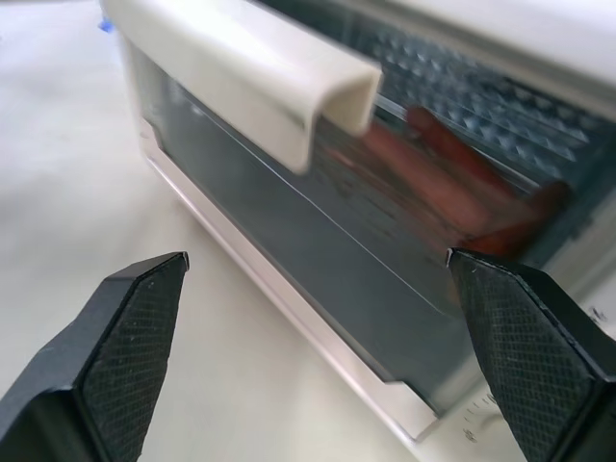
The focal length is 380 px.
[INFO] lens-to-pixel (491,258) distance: 0.09 m
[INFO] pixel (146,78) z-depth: 0.24 m
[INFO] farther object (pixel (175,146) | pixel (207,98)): pixel (175,146)
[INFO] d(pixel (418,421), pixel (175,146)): 0.21 m
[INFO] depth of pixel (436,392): 0.15 m
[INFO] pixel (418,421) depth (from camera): 0.16 m
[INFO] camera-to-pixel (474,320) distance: 0.09 m
